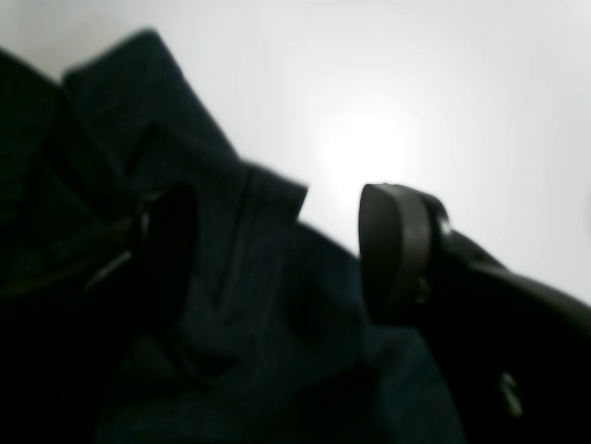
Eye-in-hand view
The spot at [305, 368] is how far from the camera? Use cm. Digits only.
14

How far back from the lens is the spot at [337, 108]? Use cm. Digits only.
16

Next, the distance between the spot at [538, 245] and the spot at [396, 287]. Use cm. Digits only.
12

Say the depth of the spot at [538, 245]. Use cm. Digits only.
16

Depth estimate for the spot at [323, 367], please. Use cm. Digits only.
14

What's the depth to the spot at [586, 300]? Use cm. Digits only.
16

At what distance from the camera does the spot at [247, 98] appear? Use cm. Digits only.
15

Tell me if the spot at [396, 287] is nearer to the camera than 20 centimeters.
Yes.

